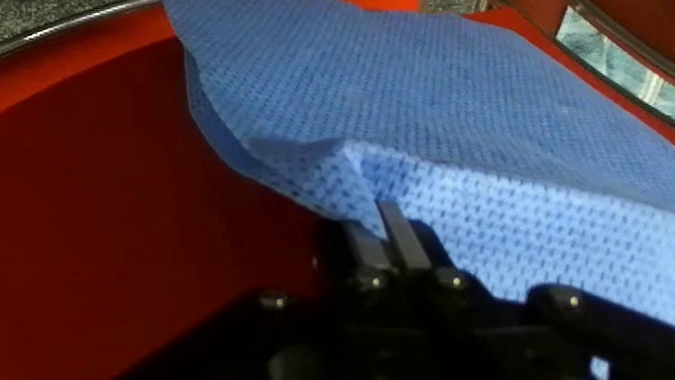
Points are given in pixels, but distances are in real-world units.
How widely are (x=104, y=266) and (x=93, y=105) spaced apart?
9.6 centimetres

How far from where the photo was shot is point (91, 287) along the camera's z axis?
0.833 ft

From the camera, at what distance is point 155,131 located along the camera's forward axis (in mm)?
300

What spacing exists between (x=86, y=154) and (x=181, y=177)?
0.052m

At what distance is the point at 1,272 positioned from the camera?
0.874 feet

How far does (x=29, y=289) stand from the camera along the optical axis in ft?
0.847

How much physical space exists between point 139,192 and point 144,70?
0.081 m

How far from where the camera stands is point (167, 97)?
12.33 inches

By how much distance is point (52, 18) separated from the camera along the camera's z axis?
0.835 metres

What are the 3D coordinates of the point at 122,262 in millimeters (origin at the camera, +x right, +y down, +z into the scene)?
(-85, 29, 259)

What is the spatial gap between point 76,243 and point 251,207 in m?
0.075

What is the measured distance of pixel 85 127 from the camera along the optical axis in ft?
1.011

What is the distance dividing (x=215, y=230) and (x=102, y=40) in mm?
221

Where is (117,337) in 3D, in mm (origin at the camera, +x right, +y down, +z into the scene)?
(-80, 54, 238)

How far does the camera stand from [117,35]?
1.387ft

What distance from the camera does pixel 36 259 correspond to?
10.48 inches

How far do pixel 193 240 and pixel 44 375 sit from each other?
0.073 metres

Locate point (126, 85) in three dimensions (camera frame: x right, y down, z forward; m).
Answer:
(-0.104, -0.052, 0.323)
